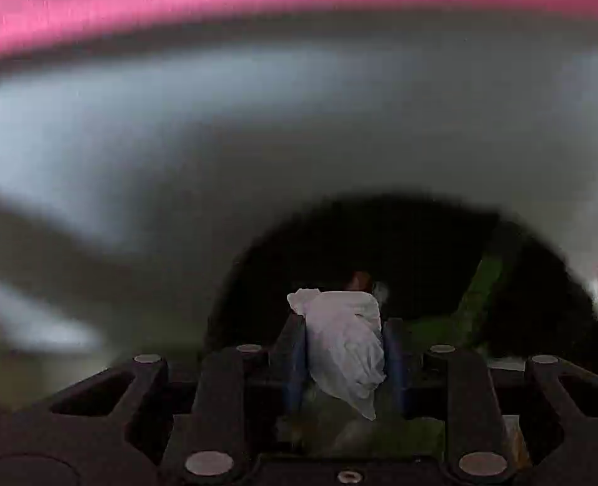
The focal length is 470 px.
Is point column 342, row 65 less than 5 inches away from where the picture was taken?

Nope.

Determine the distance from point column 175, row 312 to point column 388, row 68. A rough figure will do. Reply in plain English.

Straight line: 14 inches.

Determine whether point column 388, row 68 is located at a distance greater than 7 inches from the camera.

Yep.

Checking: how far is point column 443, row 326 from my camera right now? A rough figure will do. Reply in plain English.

About 14 inches from the camera.

